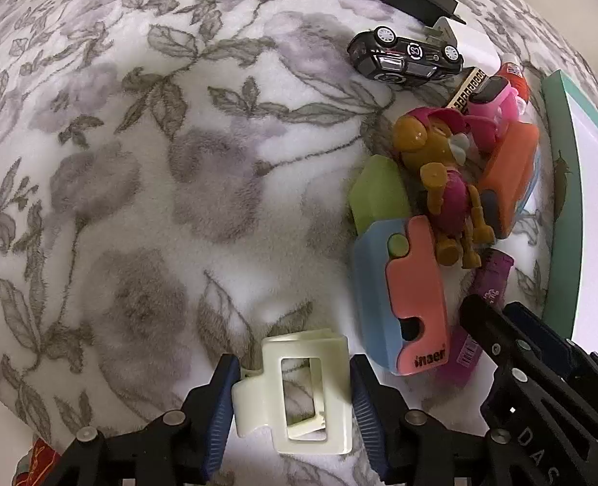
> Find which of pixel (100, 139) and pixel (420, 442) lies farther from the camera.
Pixel (100, 139)
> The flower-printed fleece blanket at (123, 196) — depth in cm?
About 13.3 cm
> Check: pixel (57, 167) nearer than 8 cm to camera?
No
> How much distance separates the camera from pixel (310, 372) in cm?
About 12.9 cm
